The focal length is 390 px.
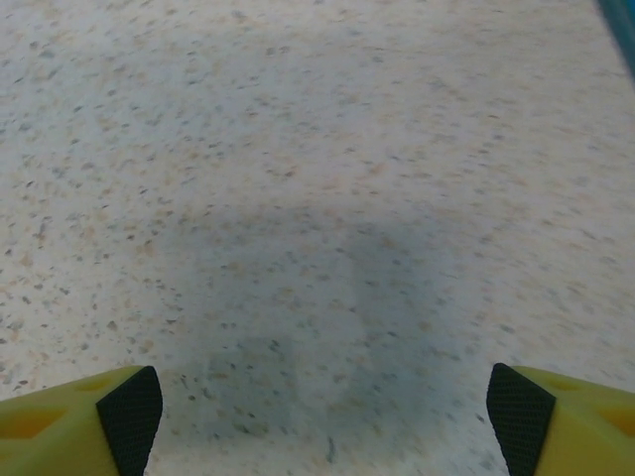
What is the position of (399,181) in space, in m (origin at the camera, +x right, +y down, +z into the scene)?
(0.035, -0.026, 0.171)

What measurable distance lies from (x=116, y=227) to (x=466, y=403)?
147mm

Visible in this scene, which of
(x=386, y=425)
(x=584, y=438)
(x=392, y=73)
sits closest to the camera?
(x=584, y=438)

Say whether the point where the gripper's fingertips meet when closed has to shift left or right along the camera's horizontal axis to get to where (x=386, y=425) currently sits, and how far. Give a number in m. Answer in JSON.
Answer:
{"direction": "right", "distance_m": 0.023}

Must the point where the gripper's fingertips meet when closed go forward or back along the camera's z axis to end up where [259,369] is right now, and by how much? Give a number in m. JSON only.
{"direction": "forward", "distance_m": 0.045}

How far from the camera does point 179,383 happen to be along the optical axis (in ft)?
0.434

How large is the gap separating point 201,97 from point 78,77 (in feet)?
0.167

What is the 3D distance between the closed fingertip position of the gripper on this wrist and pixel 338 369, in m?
0.051

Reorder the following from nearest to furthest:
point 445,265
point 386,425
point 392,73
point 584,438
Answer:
1. point 584,438
2. point 386,425
3. point 445,265
4. point 392,73

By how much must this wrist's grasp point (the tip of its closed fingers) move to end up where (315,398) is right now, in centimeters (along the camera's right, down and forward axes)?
(-0.3, 2.1, 4.5)

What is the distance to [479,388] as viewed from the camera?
5.82 inches

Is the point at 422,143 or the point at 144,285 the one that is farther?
the point at 422,143

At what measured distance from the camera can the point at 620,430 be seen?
0.068 metres

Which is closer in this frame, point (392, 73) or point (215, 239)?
point (215, 239)

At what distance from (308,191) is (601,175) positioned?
14.8 centimetres

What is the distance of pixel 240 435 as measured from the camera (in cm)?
13.0

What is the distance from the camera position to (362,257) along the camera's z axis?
0.515ft

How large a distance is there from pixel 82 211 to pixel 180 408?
81mm

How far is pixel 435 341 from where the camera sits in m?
0.151

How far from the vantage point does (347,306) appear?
150 millimetres

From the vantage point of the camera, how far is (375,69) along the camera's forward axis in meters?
0.188

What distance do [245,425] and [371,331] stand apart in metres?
0.056

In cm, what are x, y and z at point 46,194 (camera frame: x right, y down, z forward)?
(-10.3, -1.8, 14.5)

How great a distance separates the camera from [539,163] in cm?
18.7

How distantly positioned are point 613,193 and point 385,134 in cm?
11.7

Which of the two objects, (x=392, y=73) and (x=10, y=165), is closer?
(x=10, y=165)

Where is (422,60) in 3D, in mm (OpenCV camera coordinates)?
(52, -91, 194)
